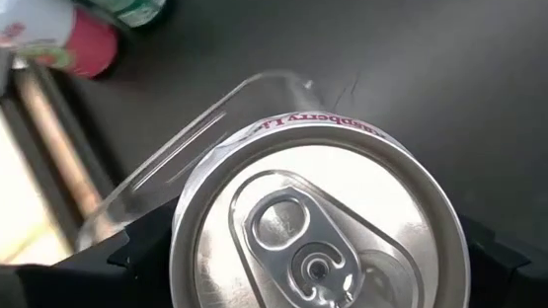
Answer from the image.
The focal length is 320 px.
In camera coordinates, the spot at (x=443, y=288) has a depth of 7 centimeters.
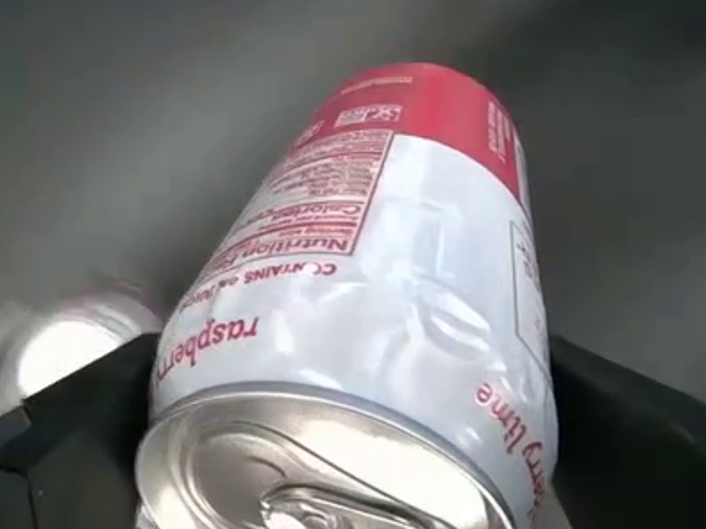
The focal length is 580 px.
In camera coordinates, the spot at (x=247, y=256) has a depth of 8 centimeters.
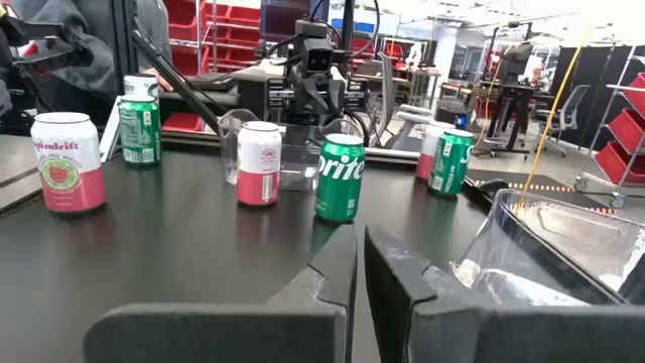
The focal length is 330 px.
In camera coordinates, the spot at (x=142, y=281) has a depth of 33 centimeters.
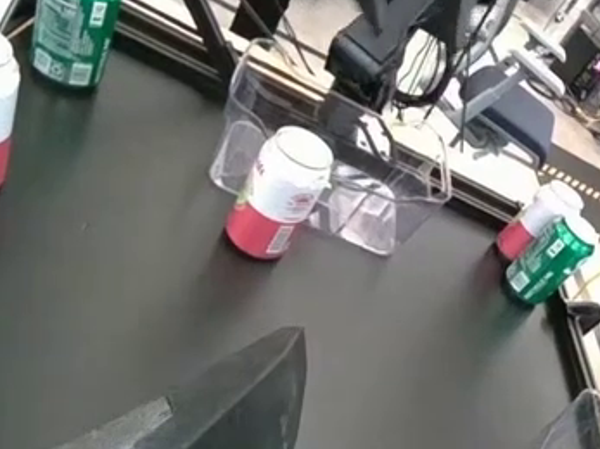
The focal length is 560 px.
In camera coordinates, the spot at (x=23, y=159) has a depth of 55 centimeters.
